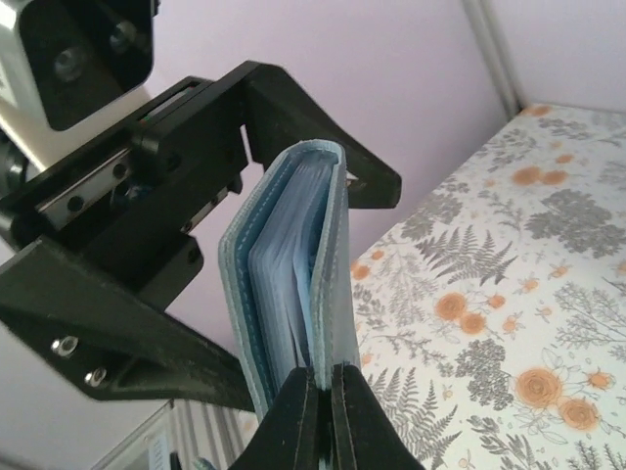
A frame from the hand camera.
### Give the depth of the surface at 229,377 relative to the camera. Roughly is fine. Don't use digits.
eleven centimetres

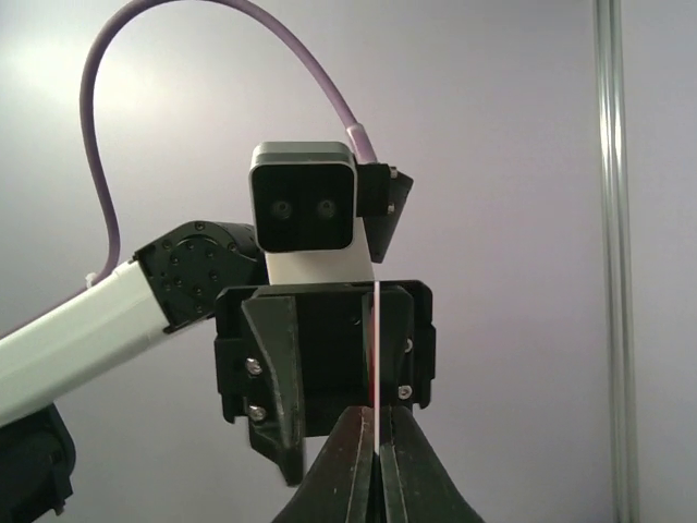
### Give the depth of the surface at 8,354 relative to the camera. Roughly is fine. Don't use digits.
thirty-two centimetres

